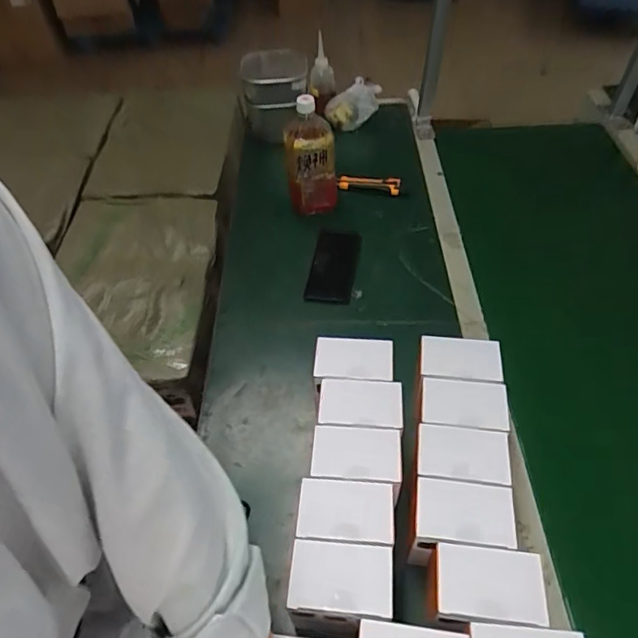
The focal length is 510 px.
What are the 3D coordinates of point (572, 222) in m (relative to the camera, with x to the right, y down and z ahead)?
(0.608, -0.231, 1.234)

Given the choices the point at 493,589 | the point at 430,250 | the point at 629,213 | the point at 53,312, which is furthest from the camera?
the point at 629,213

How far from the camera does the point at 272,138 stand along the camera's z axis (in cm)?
109.1

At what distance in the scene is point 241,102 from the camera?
3.725 feet

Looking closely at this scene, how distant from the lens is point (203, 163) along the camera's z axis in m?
1.293

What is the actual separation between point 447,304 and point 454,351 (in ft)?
0.699

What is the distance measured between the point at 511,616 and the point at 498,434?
0.182 metres

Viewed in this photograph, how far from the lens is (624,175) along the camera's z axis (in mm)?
1093

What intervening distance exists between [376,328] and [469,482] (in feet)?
1.135

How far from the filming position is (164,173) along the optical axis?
4.446ft

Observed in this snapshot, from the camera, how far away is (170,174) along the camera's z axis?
1.348 m

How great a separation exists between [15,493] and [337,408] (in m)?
0.392

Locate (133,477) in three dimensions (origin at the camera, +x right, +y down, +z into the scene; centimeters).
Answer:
(-11.6, 10.0, 32.3)

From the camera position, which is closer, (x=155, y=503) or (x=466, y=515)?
(x=155, y=503)

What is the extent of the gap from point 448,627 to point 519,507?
207 millimetres

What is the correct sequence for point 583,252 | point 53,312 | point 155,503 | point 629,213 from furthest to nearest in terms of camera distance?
point 583,252 > point 629,213 > point 155,503 > point 53,312

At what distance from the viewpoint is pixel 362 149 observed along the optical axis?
1.153 metres

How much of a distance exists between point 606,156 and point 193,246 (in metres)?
0.894

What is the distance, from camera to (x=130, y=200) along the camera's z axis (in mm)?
1258

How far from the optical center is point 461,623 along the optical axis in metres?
0.468

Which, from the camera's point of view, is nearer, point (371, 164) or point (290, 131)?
point (290, 131)

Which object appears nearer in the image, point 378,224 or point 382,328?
point 382,328

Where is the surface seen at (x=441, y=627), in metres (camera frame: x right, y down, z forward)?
(0.112, 0.281, 0.470)
